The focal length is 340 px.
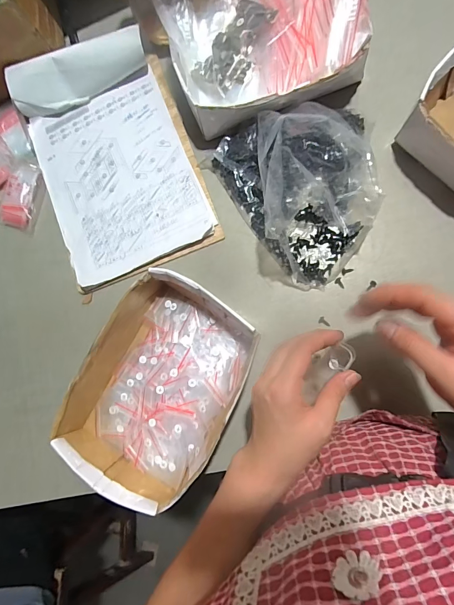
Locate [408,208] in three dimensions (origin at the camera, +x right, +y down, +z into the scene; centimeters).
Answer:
(23.4, -12.1, 43.6)

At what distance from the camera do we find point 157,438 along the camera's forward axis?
16.65 inches

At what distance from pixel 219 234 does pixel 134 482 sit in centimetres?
33.4

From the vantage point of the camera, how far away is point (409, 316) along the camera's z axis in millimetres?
283

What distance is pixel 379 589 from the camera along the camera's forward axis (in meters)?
0.173

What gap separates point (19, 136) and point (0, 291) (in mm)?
235

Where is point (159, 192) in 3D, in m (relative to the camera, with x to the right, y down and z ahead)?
(-0.096, -0.156, 0.479)

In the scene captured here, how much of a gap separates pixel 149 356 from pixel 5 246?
28.6 cm

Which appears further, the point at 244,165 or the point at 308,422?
the point at 244,165

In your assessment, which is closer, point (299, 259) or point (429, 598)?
point (429, 598)

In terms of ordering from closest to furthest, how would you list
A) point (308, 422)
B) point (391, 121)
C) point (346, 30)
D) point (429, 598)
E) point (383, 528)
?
point (429, 598) → point (383, 528) → point (308, 422) → point (346, 30) → point (391, 121)

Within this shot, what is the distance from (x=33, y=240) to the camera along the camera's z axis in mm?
498

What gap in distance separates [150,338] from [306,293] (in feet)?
0.699

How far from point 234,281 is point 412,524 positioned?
316 millimetres

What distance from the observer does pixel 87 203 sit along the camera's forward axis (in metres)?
0.487

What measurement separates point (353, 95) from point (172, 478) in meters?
0.566

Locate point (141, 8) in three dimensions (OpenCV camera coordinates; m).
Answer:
(-0.119, -0.408, 0.474)

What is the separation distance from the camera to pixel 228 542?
296 millimetres

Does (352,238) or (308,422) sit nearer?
(308,422)

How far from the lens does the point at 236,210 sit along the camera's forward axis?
1.524 ft

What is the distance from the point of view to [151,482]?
414 millimetres

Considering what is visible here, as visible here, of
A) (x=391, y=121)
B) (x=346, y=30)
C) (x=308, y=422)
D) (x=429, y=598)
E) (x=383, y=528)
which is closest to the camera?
(x=429, y=598)

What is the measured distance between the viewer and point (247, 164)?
44.7 centimetres
